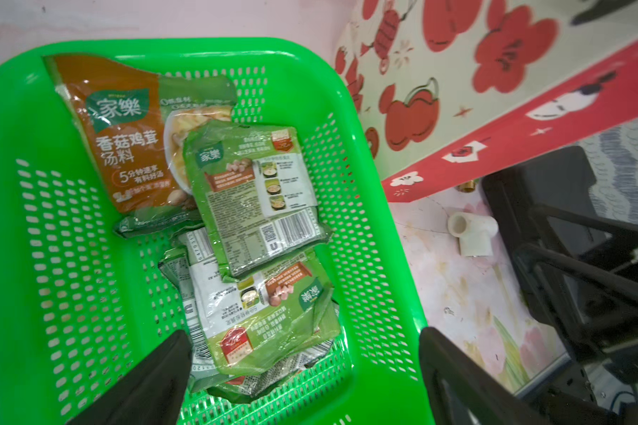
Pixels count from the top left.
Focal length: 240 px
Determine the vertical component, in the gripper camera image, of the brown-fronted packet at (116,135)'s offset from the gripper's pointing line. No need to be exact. Up 50 mm
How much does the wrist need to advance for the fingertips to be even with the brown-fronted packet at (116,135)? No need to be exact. 133 mm
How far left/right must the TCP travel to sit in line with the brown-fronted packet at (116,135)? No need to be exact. Left 152 mm
